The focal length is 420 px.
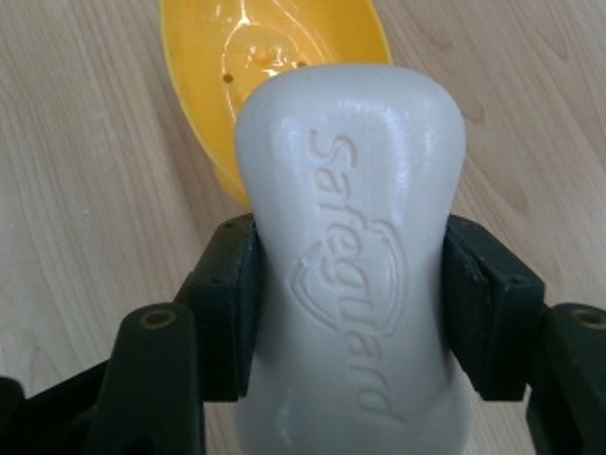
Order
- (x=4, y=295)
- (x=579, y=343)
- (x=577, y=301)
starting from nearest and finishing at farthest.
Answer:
(x=579, y=343) < (x=4, y=295) < (x=577, y=301)

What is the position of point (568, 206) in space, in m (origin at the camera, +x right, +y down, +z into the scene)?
(0.130, -0.010, 0.202)

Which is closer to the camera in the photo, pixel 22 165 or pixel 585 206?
pixel 22 165

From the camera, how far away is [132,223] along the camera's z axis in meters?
0.18

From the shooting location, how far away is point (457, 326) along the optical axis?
0.08 metres

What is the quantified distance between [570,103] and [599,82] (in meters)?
0.02

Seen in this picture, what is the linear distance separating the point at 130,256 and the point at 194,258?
0.03m

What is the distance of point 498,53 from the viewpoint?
21.6 centimetres

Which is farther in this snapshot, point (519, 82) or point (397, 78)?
point (519, 82)

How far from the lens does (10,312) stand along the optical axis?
0.561 feet

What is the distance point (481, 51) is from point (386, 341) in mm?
198

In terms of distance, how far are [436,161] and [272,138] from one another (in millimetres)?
29

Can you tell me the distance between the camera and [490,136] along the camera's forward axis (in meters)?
0.21

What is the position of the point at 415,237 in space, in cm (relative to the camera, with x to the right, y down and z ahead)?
(1.9, 0.2, 7.2)

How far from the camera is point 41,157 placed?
184 millimetres

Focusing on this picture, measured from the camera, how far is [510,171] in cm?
20.3

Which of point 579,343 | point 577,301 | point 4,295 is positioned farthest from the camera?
point 577,301

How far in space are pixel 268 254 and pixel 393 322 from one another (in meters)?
0.03

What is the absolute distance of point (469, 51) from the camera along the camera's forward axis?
214mm

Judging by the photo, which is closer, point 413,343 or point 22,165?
point 413,343

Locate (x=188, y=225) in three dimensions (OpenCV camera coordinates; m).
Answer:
(-0.049, -0.001, 0.184)

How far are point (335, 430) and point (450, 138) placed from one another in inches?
2.13

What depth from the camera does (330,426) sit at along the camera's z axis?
71mm
